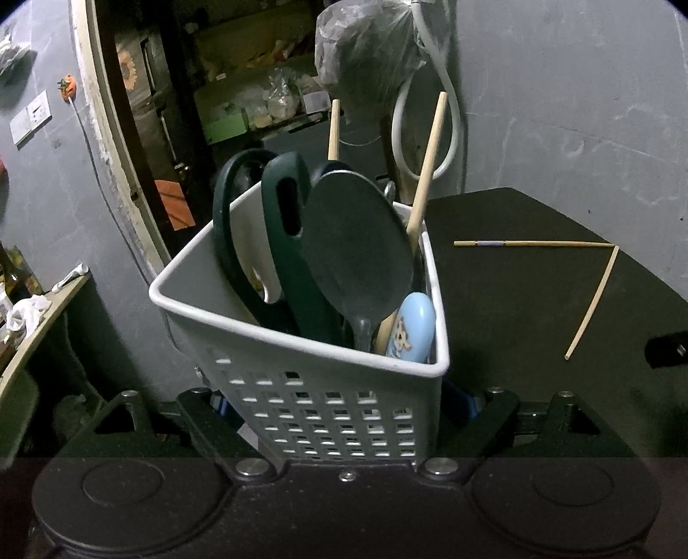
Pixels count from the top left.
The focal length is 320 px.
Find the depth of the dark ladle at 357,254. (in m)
Roughly 0.105 m.
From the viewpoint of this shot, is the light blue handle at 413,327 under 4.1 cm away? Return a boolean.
false
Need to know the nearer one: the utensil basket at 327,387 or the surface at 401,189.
Going with the utensil basket at 327,387.
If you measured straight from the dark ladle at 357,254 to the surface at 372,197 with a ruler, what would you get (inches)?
My estimate is 0.8 in.
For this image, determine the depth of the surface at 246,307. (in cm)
Estimated at 12.1 cm.
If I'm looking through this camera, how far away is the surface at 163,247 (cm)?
I'd estimate 81.6 cm.
